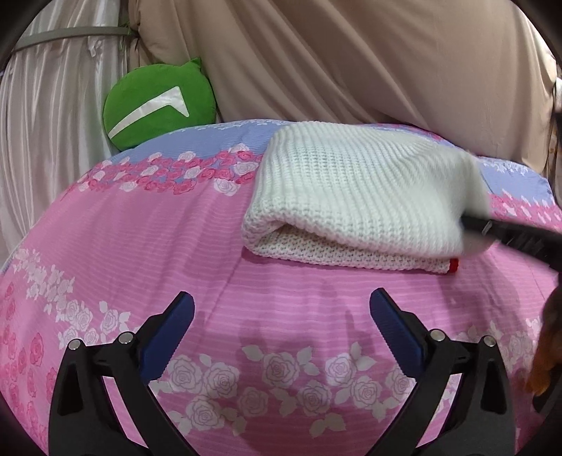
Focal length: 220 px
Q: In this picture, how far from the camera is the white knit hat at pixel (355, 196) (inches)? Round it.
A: 6 inches
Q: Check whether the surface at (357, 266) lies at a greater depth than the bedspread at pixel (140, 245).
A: No
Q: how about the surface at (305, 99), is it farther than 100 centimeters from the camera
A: No
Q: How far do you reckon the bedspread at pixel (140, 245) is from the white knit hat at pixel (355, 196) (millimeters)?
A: 196 millimeters
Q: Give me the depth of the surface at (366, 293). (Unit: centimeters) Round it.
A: 13 centimeters
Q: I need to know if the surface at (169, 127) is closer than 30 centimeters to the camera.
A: No
